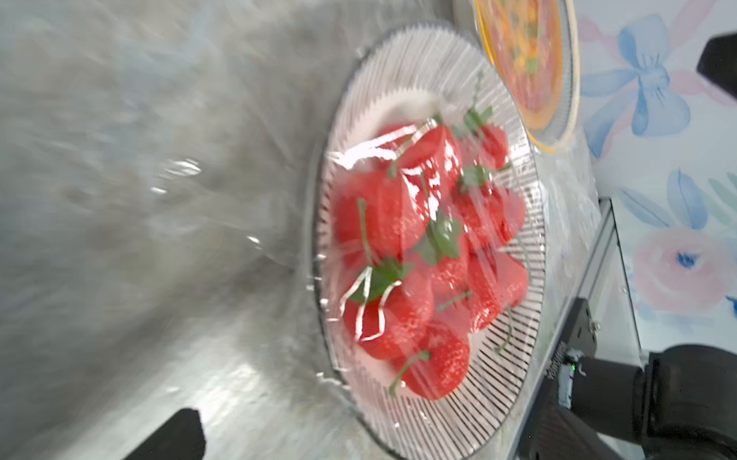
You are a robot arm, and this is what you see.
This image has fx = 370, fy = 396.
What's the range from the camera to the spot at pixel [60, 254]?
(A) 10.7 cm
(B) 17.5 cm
(A) 10.7 cm
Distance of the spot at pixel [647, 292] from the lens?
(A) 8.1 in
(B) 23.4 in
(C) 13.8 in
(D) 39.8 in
(B) 23.4 in
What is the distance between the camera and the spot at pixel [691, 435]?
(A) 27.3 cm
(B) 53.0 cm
(A) 27.3 cm
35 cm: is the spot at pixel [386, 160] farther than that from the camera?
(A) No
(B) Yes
(A) No
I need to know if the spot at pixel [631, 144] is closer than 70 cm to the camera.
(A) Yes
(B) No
(A) Yes
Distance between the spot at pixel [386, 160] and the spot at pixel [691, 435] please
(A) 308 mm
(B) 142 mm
(A) 308 mm
